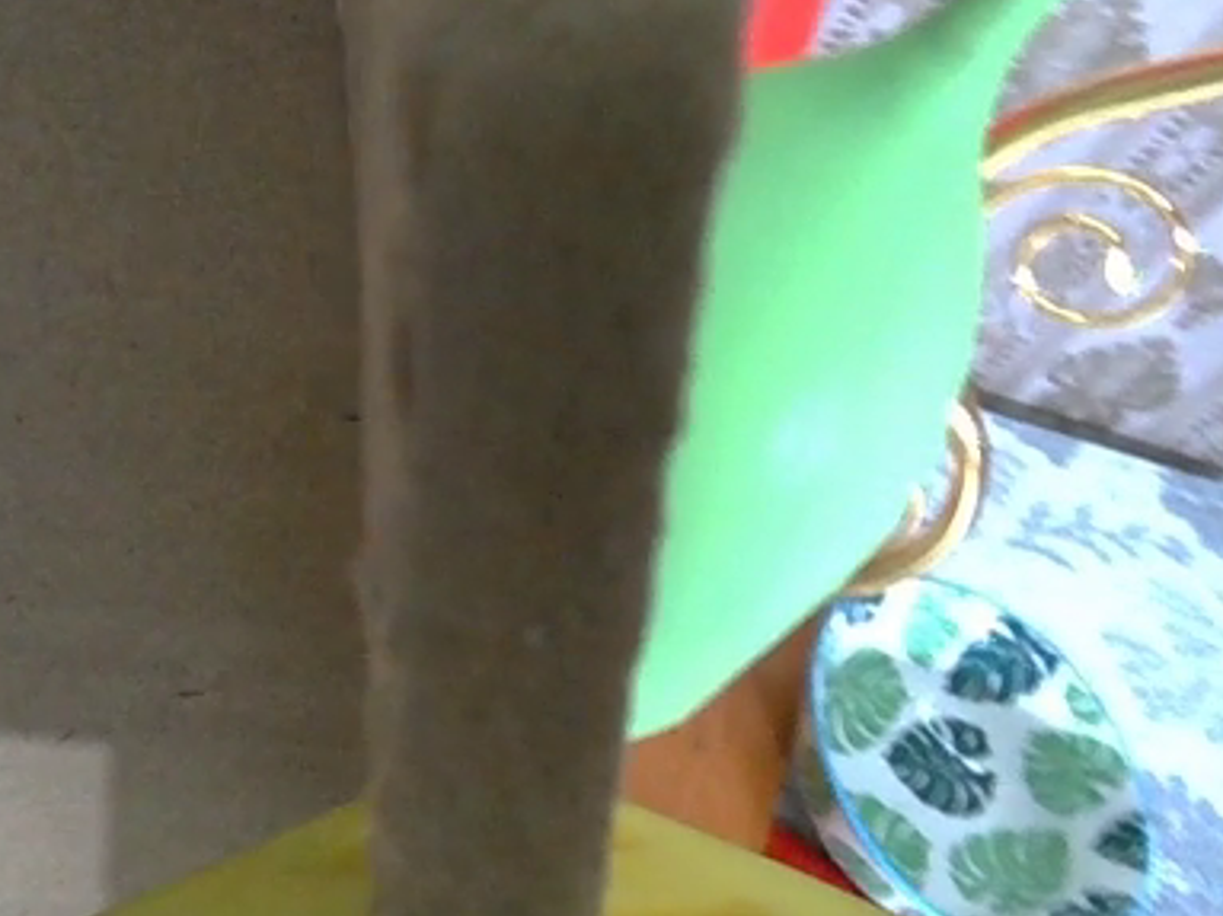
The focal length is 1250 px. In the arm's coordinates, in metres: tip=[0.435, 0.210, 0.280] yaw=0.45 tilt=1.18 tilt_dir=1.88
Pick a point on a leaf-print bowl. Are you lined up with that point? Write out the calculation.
Leaf-print bowl: pixel (962, 764)
Where the gripper would land, going straight down: below the picture
Gap right in the picture ≈ 0.274 m
Gap up in the picture ≈ 0.146 m
Picture right, in the arm's axes = (cos(yaw), sin(yaw)) = (cos(0.45), sin(0.45)) = (0.900, 0.435)
Picture up, in the arm's axes = (-sin(yaw), cos(yaw)) = (-0.435, 0.900)
Move = gap right × picture right + gap up × picture up = 0.274 × (0.900, 0.435) + 0.146 × (-0.435, 0.900) = (0.183, 0.251) m
Target = tip + move = (0.435, 0.210) + (0.183, 0.251) = (0.618, 0.461) m
Distance to move = √(0.183² + 0.251²) = 0.311 m
Lined up (within 0.02 m)? 0.311 ≥ 0.02, so no
